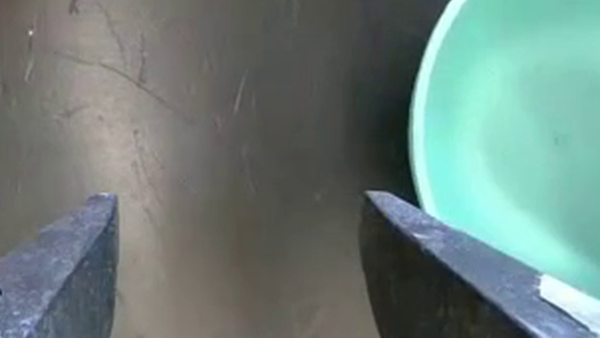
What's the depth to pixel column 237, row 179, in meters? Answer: Roughly 0.273 m from the viewpoint.
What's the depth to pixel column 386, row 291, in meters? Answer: Roughly 0.101 m from the viewpoint.
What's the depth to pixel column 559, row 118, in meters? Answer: Roughly 0.275 m from the viewpoint.
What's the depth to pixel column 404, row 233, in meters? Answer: Roughly 0.093 m from the viewpoint.
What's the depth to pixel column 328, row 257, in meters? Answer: Roughly 0.276 m from the viewpoint.
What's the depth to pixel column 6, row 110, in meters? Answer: Roughly 0.265 m from the viewpoint.
